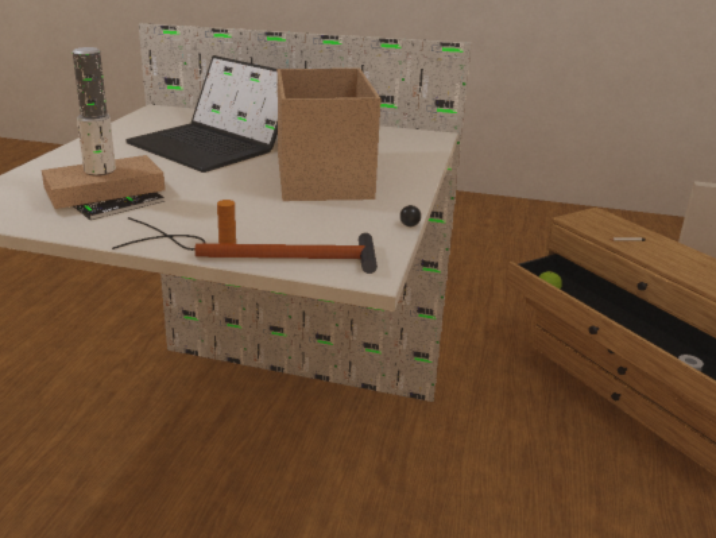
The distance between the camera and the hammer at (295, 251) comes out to 1.20 m.
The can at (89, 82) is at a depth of 1.31 m.
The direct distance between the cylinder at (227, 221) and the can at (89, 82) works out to 0.42 m.
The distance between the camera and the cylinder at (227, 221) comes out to 1.21 m.
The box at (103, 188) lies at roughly 1.38 m from the camera.
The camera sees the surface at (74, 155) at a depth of 1.66 m.
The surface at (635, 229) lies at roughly 2.40 m from the camera.
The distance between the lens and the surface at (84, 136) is 1.36 m.
